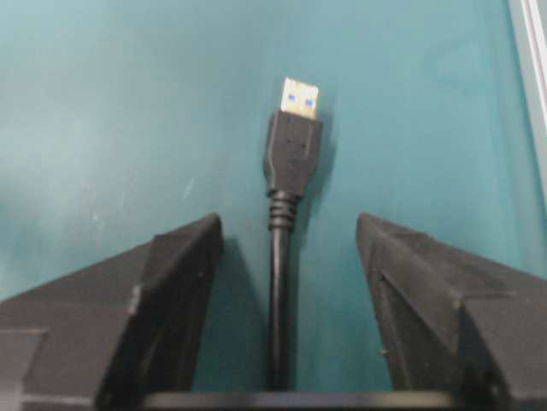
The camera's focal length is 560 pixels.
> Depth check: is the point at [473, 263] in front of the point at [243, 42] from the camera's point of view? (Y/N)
Y
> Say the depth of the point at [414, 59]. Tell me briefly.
I'd estimate 7.1 inches.
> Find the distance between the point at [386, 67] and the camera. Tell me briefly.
I'd say 7.1 inches.
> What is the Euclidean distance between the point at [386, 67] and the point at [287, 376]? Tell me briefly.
Close to 4.0 inches.
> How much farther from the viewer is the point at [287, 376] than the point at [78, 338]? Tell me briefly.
Depth difference is 3.4 inches.
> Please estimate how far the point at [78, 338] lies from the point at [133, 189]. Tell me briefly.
~3.7 inches
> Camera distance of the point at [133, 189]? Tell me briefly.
The point at [133, 189] sits about 6.4 inches away.
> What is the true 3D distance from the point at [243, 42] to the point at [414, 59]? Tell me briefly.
They're about 2.2 inches apart.
